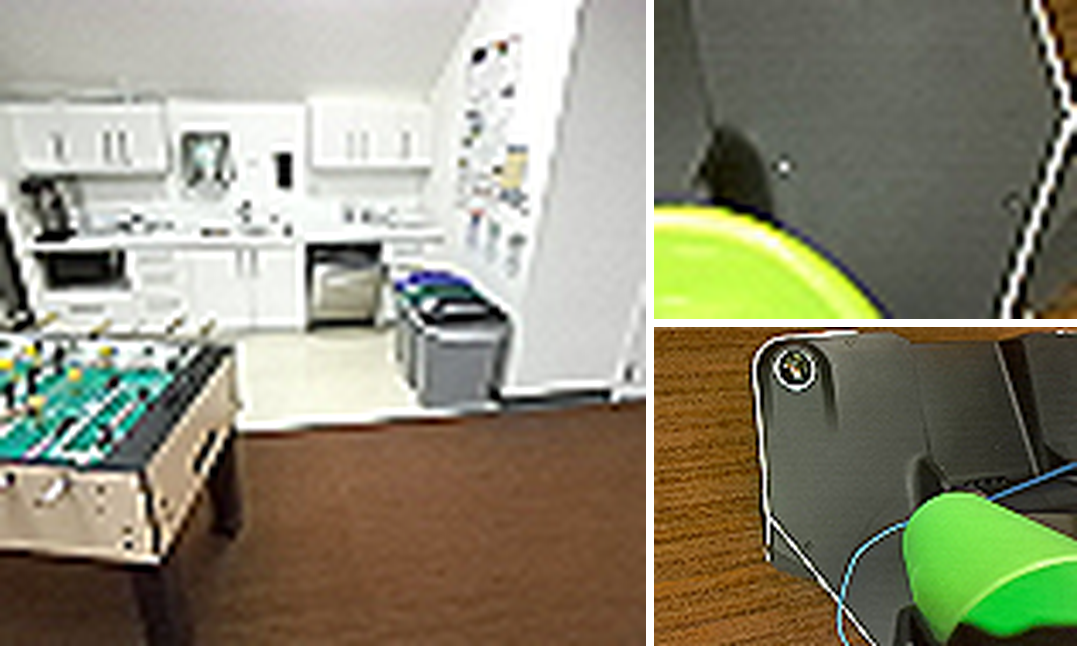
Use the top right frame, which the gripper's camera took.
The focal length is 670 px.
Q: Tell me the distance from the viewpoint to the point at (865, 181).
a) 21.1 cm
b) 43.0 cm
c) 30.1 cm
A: b
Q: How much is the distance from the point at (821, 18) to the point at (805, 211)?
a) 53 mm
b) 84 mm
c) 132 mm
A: c
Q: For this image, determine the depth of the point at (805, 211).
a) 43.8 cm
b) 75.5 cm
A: a
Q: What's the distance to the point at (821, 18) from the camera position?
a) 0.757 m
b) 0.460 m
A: b
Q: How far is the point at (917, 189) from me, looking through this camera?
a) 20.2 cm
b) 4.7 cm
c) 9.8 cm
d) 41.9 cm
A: d
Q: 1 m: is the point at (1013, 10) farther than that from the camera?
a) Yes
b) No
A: b
